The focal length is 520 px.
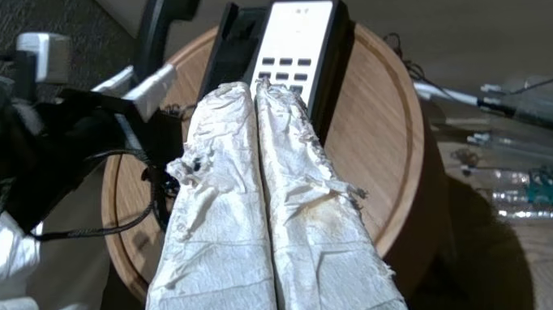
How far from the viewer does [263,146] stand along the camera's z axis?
0.105m

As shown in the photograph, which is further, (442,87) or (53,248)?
(442,87)

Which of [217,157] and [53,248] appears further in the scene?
[53,248]

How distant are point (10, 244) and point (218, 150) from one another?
0.741 m

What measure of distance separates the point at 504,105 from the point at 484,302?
1.162 ft

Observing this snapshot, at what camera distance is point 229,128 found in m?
0.103

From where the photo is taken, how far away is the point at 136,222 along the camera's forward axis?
0.613 metres

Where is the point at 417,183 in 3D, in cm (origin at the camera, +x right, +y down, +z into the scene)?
(13.0, 2.6, 51.2)

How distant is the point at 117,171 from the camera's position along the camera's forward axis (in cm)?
67.7

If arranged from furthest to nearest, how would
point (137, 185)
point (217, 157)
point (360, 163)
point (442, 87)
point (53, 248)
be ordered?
point (442, 87) → point (53, 248) → point (137, 185) → point (360, 163) → point (217, 157)

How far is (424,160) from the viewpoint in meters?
0.521

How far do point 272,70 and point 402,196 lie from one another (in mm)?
192

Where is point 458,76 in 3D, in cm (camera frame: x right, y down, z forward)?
(30.3, -13.4, 92.1)

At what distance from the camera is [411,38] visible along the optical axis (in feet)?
2.756

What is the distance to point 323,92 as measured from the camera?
1.827 feet

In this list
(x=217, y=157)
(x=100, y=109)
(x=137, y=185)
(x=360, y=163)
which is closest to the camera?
(x=217, y=157)

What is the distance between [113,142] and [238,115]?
0.368 m

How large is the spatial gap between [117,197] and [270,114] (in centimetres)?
59.4

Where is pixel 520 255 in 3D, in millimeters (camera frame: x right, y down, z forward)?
(425, 176, 987)

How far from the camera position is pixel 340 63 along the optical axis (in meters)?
0.602

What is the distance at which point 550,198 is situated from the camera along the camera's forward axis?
0.920 metres

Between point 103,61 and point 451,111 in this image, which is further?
point 451,111

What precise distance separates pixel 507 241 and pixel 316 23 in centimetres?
63.7
